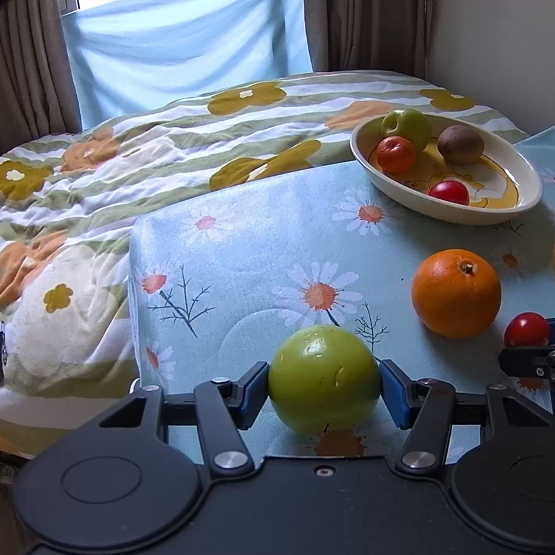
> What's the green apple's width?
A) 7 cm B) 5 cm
B) 5 cm
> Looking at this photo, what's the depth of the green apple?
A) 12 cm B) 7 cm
A) 12 cm
